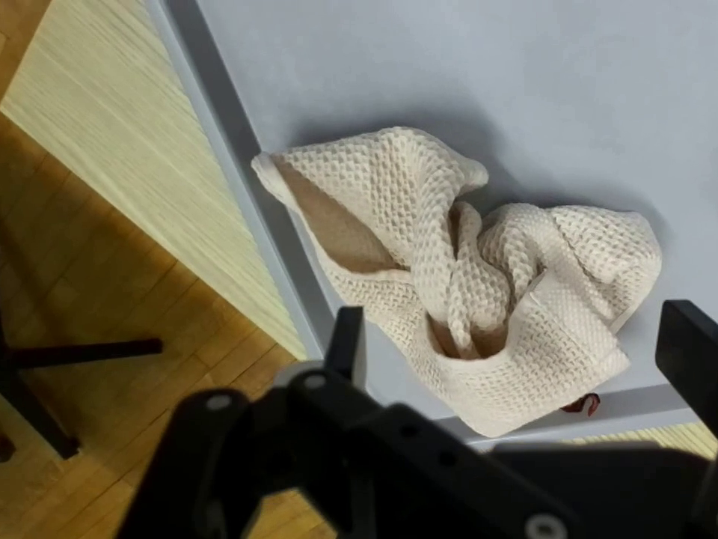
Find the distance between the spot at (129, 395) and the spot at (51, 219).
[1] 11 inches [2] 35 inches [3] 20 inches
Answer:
3
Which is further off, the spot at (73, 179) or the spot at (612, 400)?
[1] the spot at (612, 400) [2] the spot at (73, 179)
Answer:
2
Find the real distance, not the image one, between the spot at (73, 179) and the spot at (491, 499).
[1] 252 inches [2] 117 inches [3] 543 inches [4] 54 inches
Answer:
4
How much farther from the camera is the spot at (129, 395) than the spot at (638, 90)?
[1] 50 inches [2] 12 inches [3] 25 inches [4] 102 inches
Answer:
1
